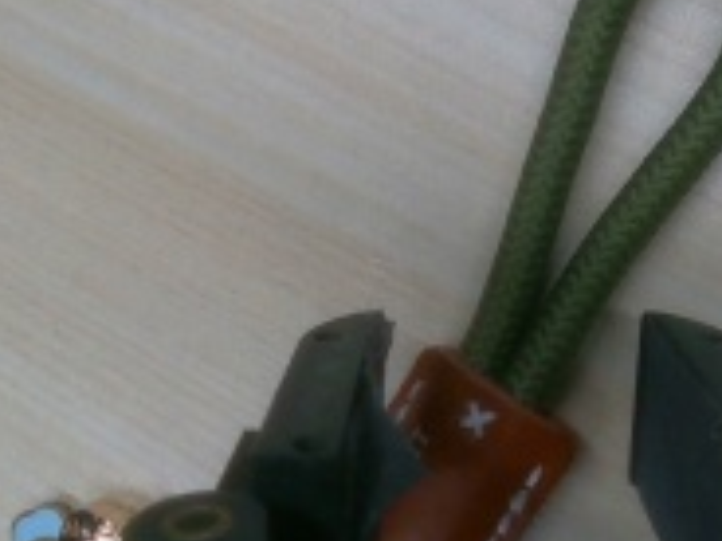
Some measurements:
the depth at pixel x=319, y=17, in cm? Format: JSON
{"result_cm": 13.2}
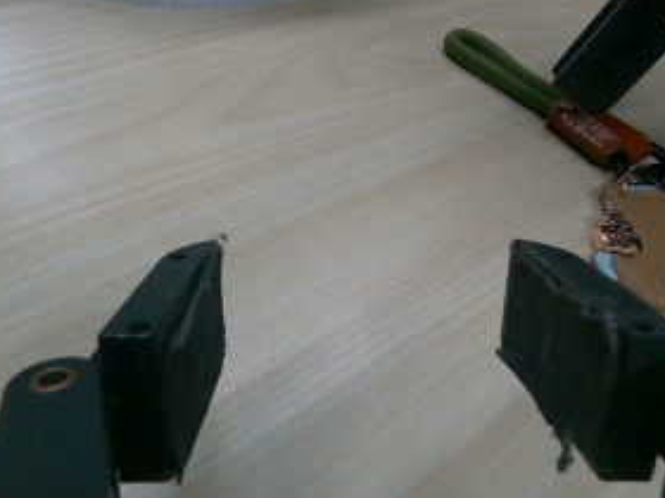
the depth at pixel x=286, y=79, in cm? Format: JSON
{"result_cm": 21.3}
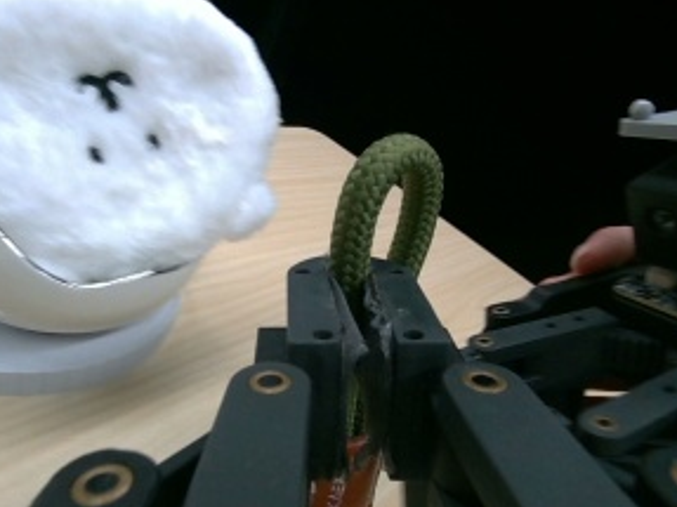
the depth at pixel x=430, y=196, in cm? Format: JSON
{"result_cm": 12.3}
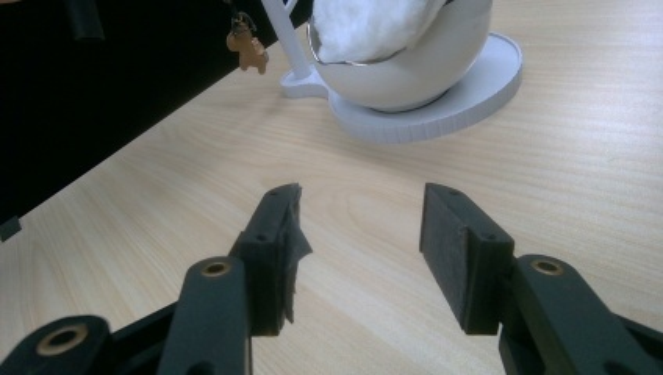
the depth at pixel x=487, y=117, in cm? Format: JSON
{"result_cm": 25.2}
